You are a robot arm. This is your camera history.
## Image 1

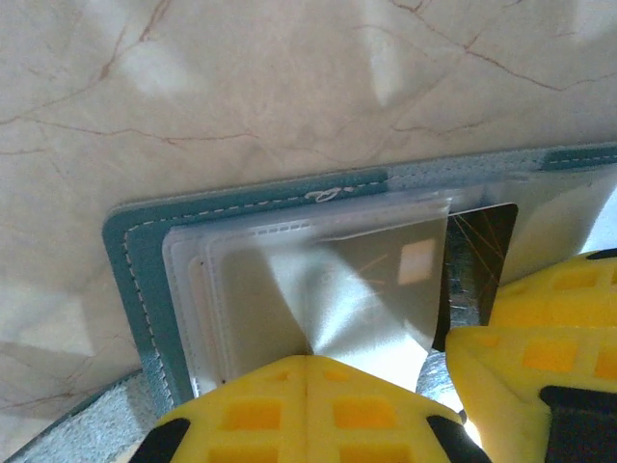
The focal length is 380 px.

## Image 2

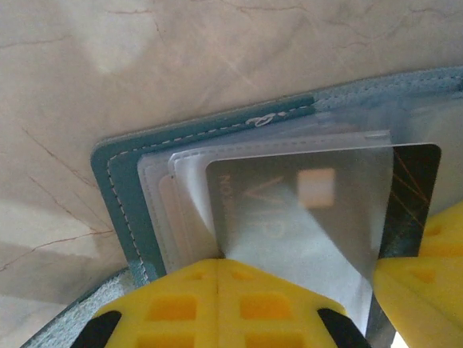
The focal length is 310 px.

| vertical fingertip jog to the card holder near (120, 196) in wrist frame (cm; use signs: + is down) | -2.8 |
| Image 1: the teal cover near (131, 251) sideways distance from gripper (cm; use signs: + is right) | -3.3 |
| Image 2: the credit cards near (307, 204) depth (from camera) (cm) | 8.3 |
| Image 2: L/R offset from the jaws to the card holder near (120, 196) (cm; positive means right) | -2.5 |
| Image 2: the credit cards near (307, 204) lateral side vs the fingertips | right |
